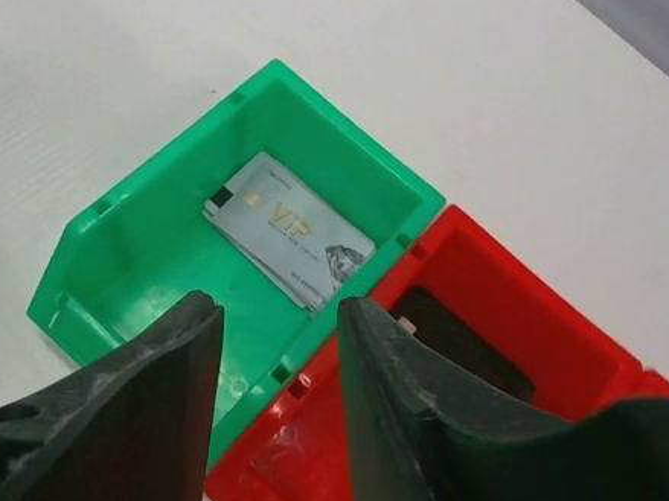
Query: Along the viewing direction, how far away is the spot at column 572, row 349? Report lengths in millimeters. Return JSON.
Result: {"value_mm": 302}
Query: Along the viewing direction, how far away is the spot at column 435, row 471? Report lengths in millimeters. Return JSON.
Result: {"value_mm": 60}
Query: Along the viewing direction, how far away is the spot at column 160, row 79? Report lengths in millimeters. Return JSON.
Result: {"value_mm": 379}
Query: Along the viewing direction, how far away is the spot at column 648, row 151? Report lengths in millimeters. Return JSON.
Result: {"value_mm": 442}
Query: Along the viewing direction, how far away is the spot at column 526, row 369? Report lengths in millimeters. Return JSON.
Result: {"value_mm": 342}
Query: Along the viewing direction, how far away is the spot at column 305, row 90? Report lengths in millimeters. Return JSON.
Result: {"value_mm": 306}
